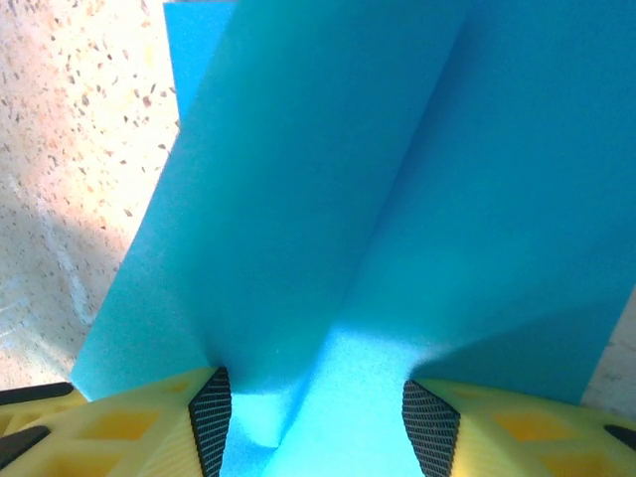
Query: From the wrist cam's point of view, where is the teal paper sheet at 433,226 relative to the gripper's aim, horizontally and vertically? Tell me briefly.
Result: Shift 19 millimetres to the right and 44 millimetres up.
